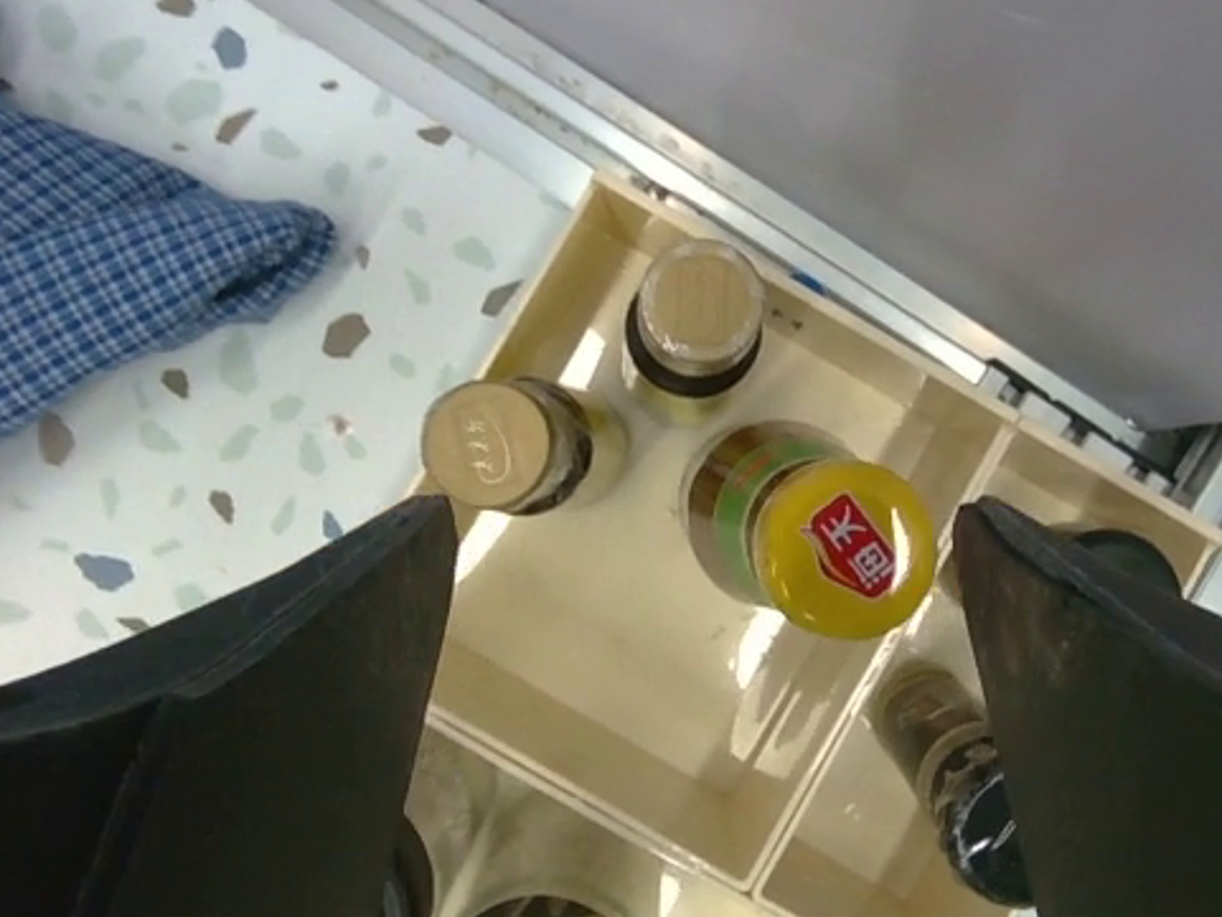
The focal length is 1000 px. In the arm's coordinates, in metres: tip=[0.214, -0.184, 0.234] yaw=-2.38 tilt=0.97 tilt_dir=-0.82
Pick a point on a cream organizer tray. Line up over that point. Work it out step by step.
Cream organizer tray: at (656, 702)
Spot straight below the gripper: (697, 502)
Gap right in the picture ~ -0.015 m
Gap up in the picture ~ -0.073 m
Picture right, in the arm's axes = (cos(yaw), sin(yaw)) = (cos(-2.38), sin(-2.38)) = (-0.724, -0.690)
Picture up, in the arm's axes = (-sin(yaw), cos(yaw)) = (0.690, -0.724)
Move = gap right * picture right + gap up * picture up = -0.015 * (-0.724, -0.690) + (-0.073) * (0.690, -0.724) = (-0.040, 0.063) m
Goal = tip + move = (0.214, -0.184) + (-0.040, 0.063) = (0.174, -0.121) m
Length of the move = sqrt((-0.040)**2 + 0.063**2) = 0.075 m
Lined up to begin with (within 0.02 m)? 0.075 >= 0.02, so no
